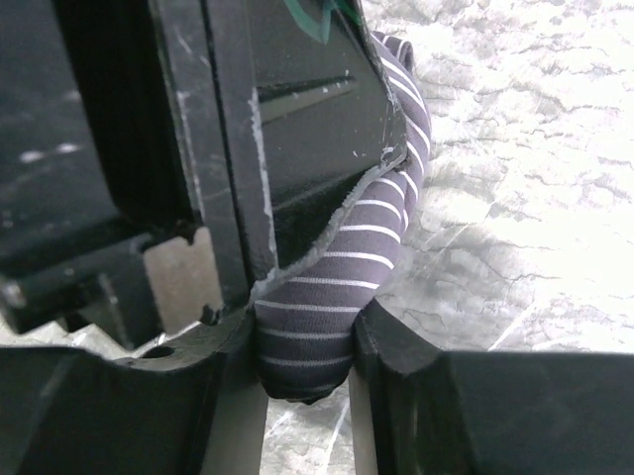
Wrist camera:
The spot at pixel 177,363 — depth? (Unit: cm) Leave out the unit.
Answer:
6.6
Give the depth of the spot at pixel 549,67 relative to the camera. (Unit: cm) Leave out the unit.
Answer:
14.3
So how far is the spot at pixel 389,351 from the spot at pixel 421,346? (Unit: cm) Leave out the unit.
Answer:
0.8
